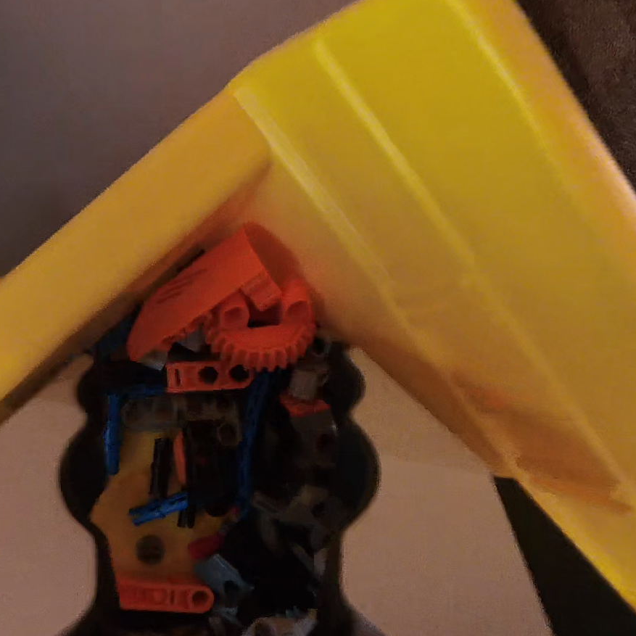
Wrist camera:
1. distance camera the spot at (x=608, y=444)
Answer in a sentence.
The z-distance from the camera to the spot at (x=608, y=444) is 10.8 centimetres.
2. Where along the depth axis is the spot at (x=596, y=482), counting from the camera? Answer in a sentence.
The range from the camera to the spot at (x=596, y=482) is 11.8 centimetres.
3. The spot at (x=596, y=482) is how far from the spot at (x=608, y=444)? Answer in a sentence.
The estimated distance from the spot at (x=596, y=482) to the spot at (x=608, y=444) is 1.4 centimetres.
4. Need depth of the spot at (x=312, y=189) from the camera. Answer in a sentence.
From the look of it, the spot at (x=312, y=189) is 12.0 centimetres from the camera.
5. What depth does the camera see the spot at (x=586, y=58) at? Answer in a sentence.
Along the camera's viewing axis, the spot at (x=586, y=58) is 107.9 centimetres out.
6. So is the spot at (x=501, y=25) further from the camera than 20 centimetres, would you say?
no
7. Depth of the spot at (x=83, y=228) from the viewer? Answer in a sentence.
The range from the camera to the spot at (x=83, y=228) is 10.8 centimetres.
